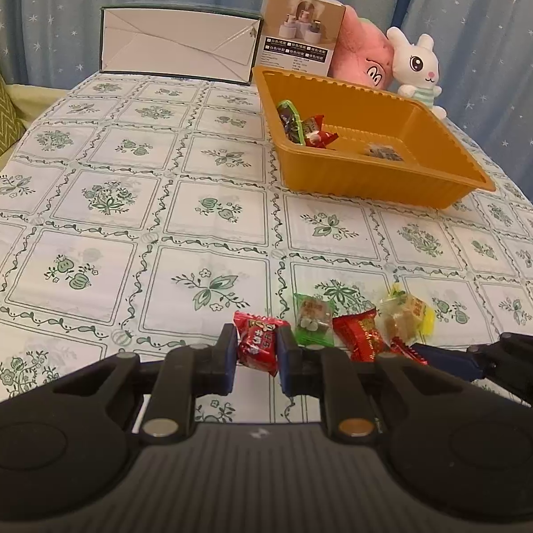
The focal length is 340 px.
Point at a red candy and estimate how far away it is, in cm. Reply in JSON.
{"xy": [257, 342], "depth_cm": 13.9}
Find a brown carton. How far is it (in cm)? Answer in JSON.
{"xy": [304, 26], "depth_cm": 47.1}
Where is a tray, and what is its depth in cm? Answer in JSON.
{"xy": [380, 192], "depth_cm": 33.3}
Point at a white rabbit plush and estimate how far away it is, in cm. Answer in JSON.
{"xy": [420, 66], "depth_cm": 49.2}
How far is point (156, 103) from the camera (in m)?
0.415
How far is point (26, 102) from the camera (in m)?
0.829
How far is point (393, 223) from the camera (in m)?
0.323
